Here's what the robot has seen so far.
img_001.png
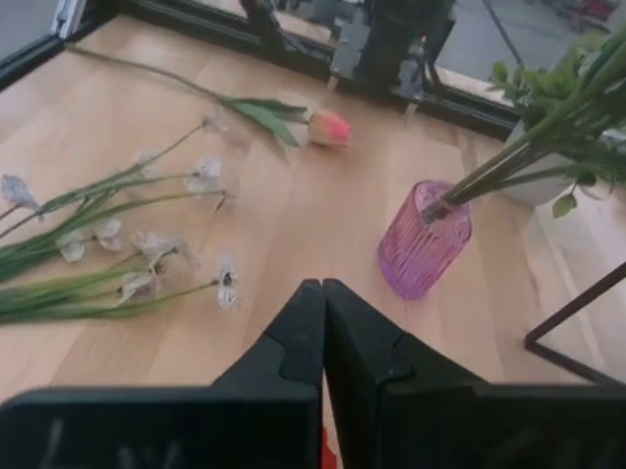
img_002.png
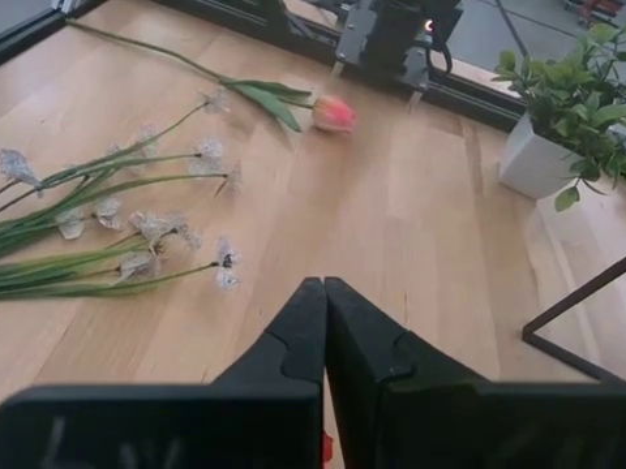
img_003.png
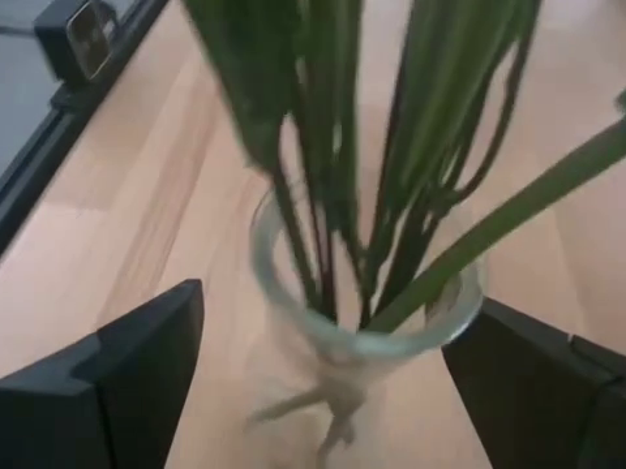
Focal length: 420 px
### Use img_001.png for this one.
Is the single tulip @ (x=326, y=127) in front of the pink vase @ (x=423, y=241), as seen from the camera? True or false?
false

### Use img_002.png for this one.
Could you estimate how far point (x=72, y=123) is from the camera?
340 mm

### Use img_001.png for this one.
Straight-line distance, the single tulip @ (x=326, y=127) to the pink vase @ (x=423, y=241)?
190 mm

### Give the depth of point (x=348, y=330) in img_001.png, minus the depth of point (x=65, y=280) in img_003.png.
-145 mm

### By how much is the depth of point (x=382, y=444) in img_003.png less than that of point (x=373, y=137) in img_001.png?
300 mm

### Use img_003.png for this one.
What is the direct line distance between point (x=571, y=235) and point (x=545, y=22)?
279 mm

